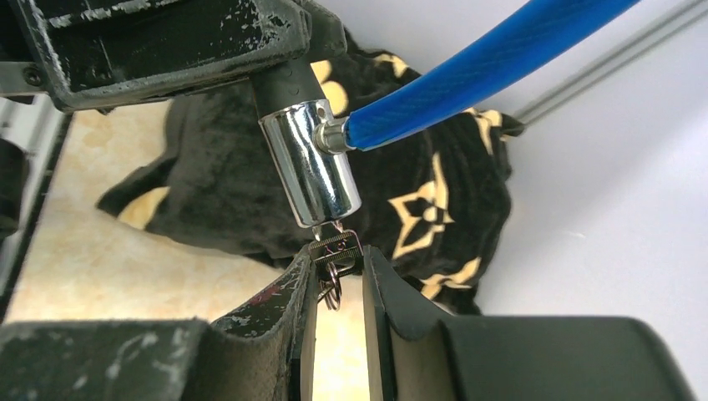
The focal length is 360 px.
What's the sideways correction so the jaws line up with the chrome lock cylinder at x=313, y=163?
Left 0.9cm
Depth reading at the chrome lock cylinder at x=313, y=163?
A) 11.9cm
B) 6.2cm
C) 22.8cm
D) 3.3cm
A)
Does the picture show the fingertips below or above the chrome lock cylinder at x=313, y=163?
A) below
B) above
A)
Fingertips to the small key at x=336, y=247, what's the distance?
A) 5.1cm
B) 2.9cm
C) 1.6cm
C)
